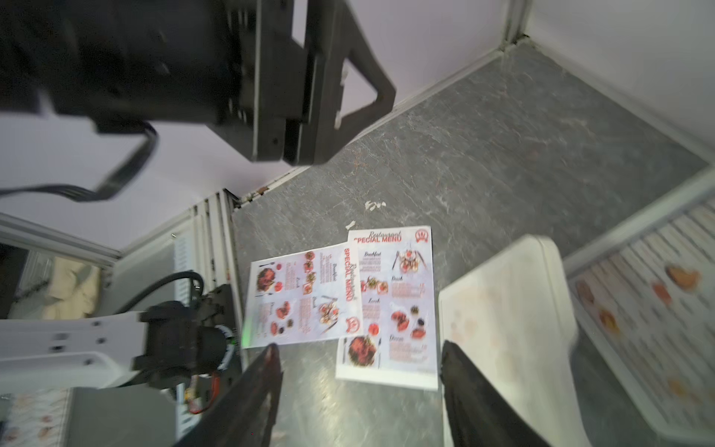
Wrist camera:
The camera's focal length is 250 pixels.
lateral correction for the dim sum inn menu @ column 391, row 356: 0.042 m to the right
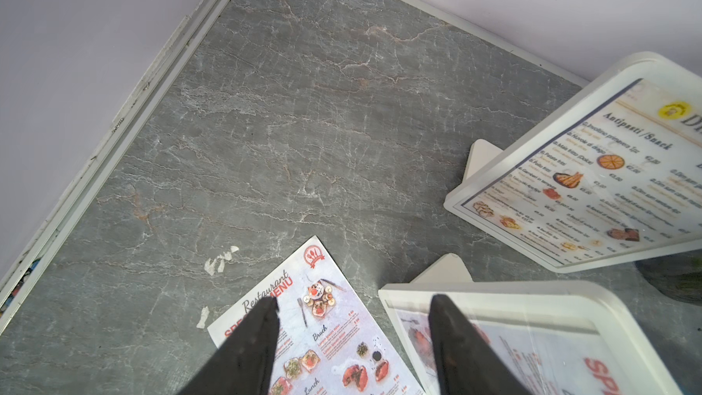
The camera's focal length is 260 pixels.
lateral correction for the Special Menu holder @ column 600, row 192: 0.216 m to the right
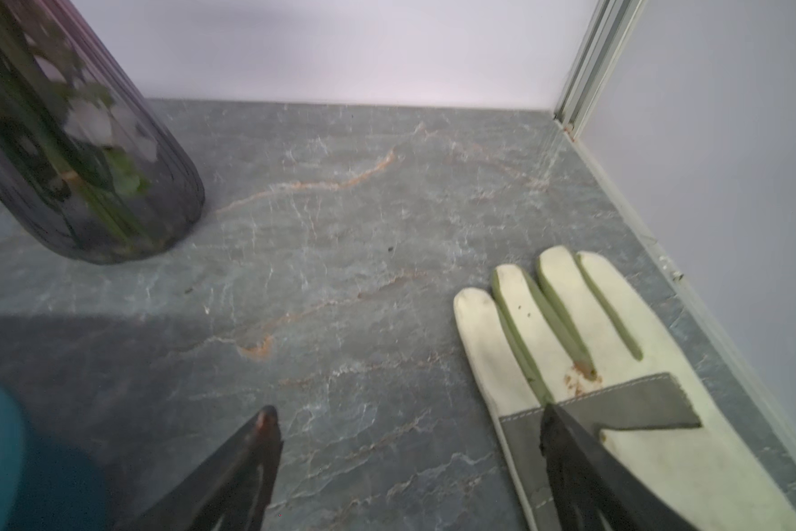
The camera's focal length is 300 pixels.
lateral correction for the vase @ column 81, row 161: 0.188 m to the left
